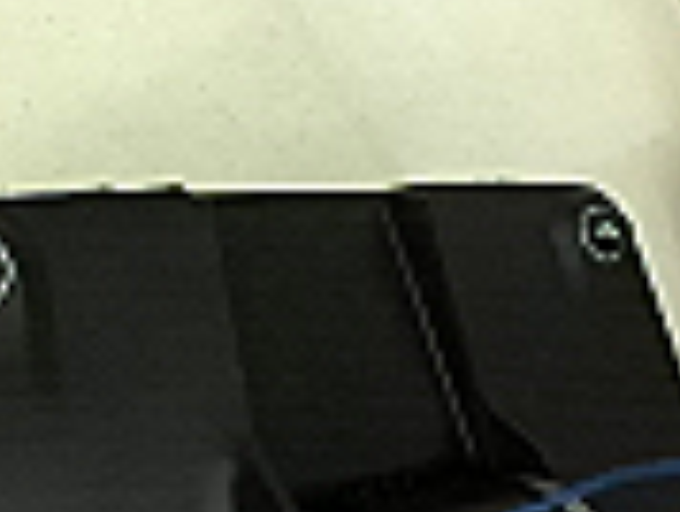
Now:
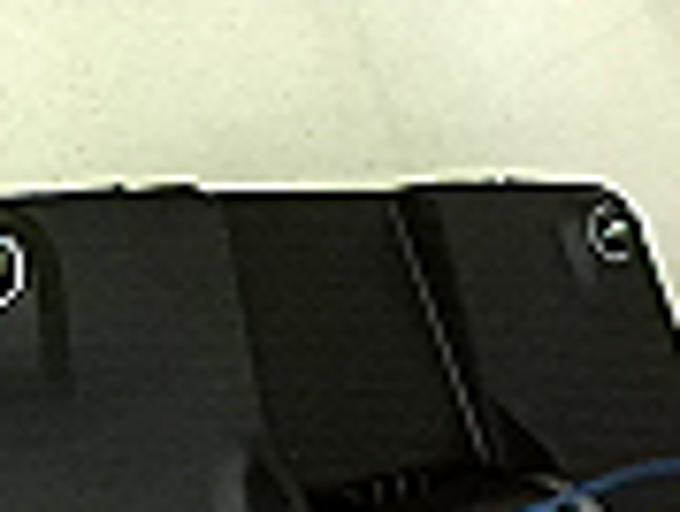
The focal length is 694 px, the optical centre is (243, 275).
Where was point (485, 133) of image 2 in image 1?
[409, 77]
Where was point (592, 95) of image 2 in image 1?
[508, 12]
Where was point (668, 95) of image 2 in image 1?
out of view
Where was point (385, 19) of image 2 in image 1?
out of view
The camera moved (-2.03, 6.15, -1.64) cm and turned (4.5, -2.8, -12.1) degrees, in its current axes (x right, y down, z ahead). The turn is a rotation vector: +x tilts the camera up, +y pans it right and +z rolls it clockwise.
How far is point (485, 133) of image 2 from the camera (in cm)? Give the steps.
In image 1: (409, 77)
Lens distortion: small
Without the rotation = (409, 77) rotated by (-4.5, 2.8, 12.1) degrees = (474, 174)
Disparity in y = 174 − 133 = 41 px
Pixels from centre = 174 − 275 = -101 px
Depth = (focal length × move down − pixels from centre × move ahead) ÷ disparity = (694 × 6.15 − (-101) × (-1.64)) ÷ 41 = (4268.1 − 165.64) ÷ 41 = 4102.46 ÷ 41 = 100.1 cm
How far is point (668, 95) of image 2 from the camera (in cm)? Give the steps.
In image 1: out of view, so can't triangulate
Depth by eye ≈ 117.2 cm
